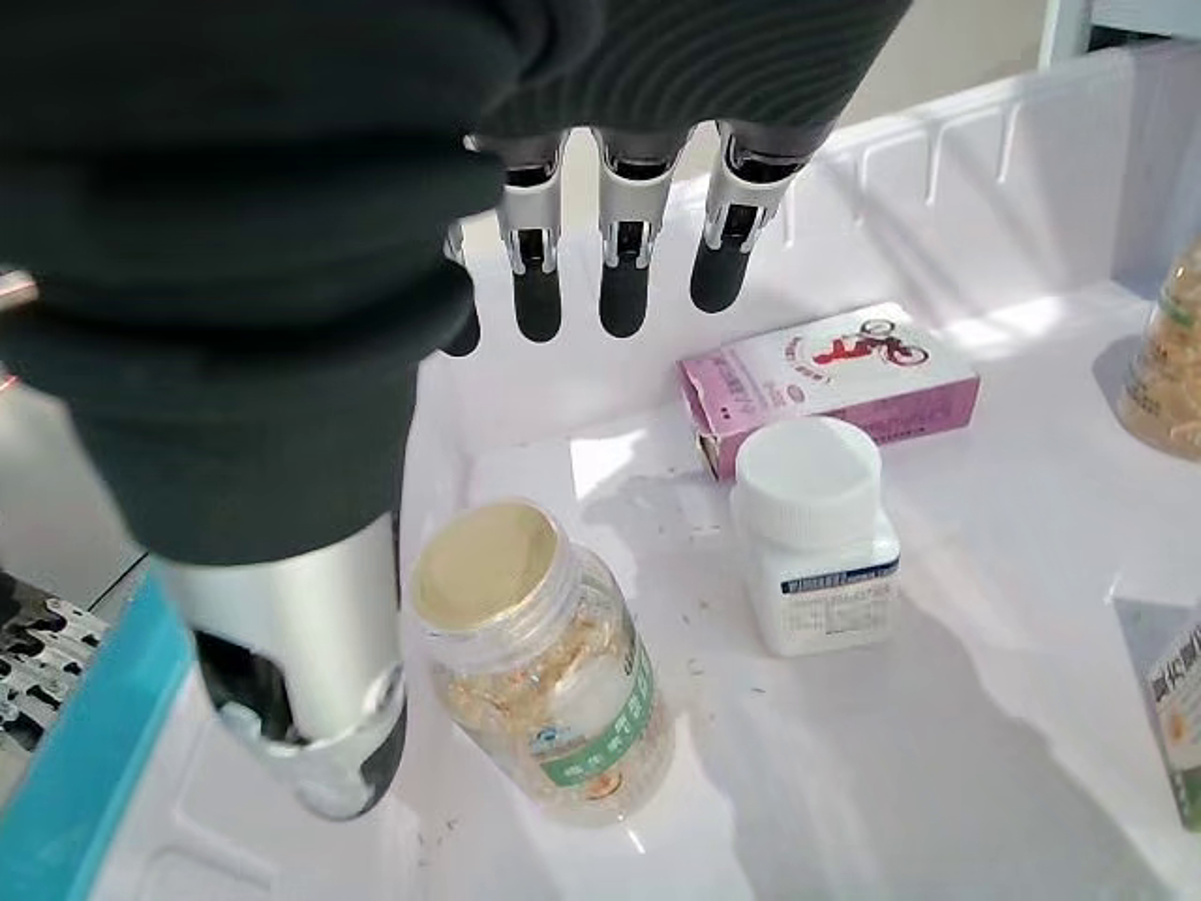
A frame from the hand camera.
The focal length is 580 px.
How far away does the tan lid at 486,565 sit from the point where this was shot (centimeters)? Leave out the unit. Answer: 13.1
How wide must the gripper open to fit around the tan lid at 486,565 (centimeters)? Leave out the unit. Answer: 3.4
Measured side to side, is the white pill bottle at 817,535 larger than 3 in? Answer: No
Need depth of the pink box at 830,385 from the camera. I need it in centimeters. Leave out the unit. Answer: 24.4
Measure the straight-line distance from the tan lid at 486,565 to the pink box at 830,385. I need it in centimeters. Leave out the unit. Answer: 17.7
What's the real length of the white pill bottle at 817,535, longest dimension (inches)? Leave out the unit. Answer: 2.9
